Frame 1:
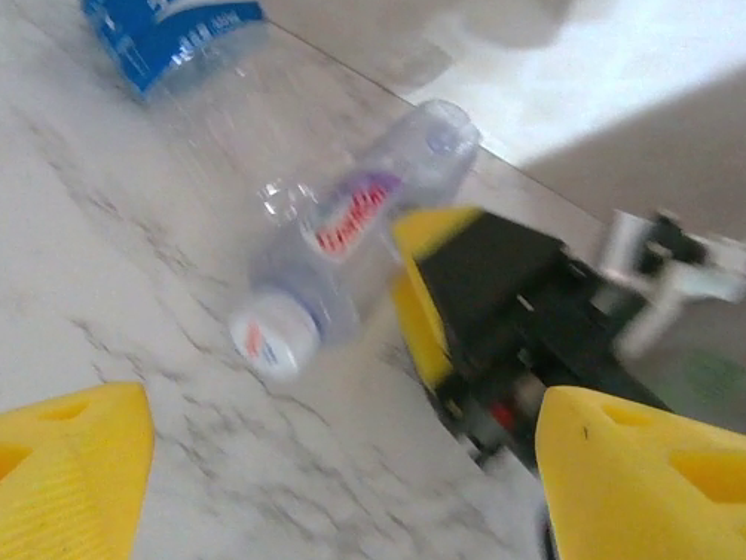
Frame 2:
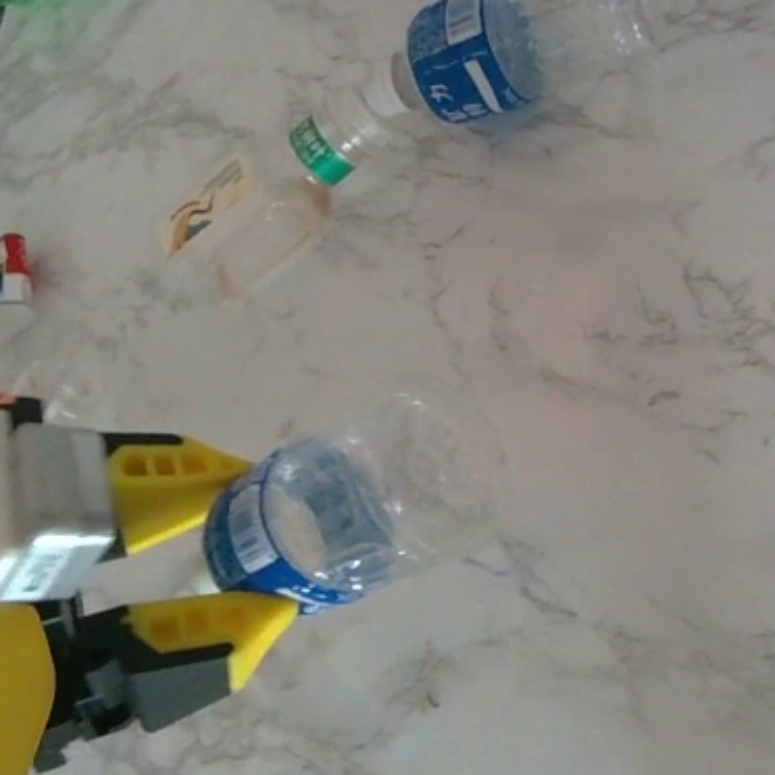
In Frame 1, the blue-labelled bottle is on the left.
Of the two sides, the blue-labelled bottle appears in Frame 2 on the right.
